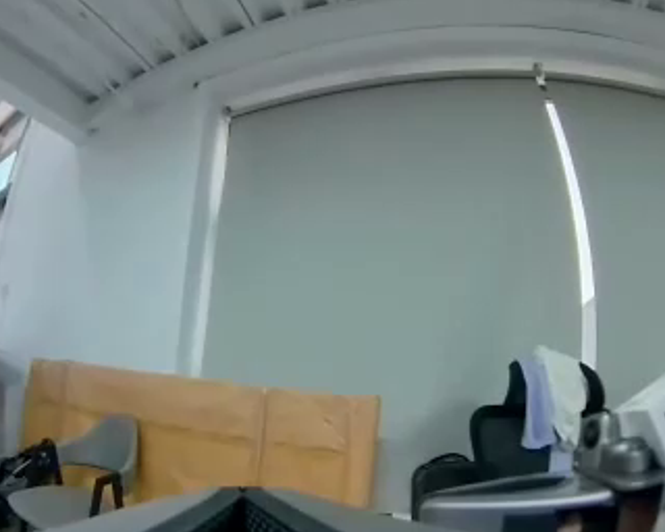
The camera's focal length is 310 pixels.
What's the straight distance from the surface at (443, 422) over to the surface at (13, 524)? Answer in meters.

about 2.02 meters

Let me know the depth of the surface at (454, 217). Answer in meters.

about 1.43 meters

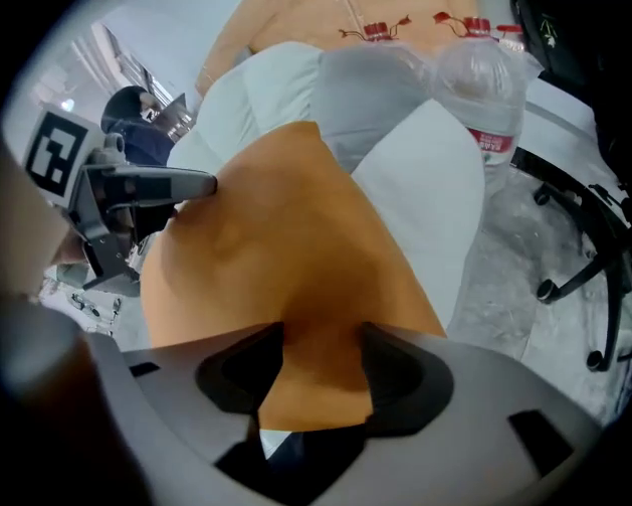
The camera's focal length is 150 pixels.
What's the straight distance from the surface at (436, 206) over to the surface at (374, 129)? Answer in meters.

about 0.17 meters

Let me know the depth of the surface at (374, 129). Answer in meters.

about 0.20 meters

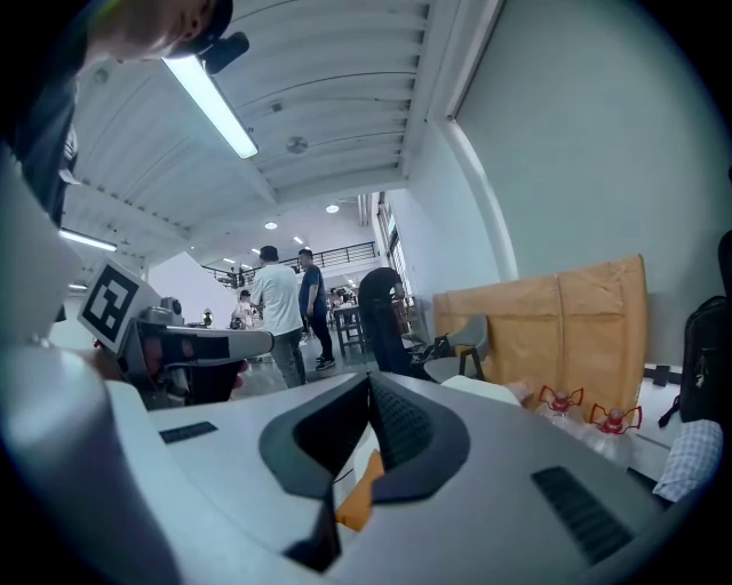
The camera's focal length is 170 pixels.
What's the straight distance from the surface at (480, 215) over to the surface at (398, 369)? Answer in meters.

about 1.57 meters

Let me know the depth of the surface at (398, 369). Answer in meters.

about 1.66 meters

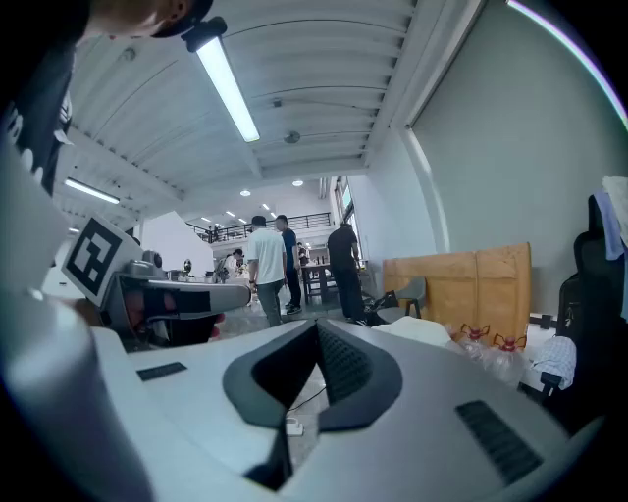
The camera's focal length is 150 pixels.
What's the straight distance from the surface at (359, 207) over to the surface at (257, 239)? Answer in meters.

about 2.54 meters

Let me know the depth of the surface at (433, 244). Answer in meters.

about 1.25 meters

